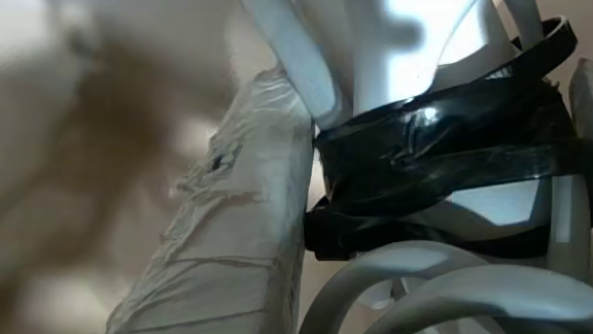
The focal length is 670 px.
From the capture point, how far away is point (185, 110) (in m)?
0.33

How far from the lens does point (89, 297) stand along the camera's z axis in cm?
26.8

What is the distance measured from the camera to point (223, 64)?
32.9 centimetres

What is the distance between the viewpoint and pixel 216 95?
0.33 metres
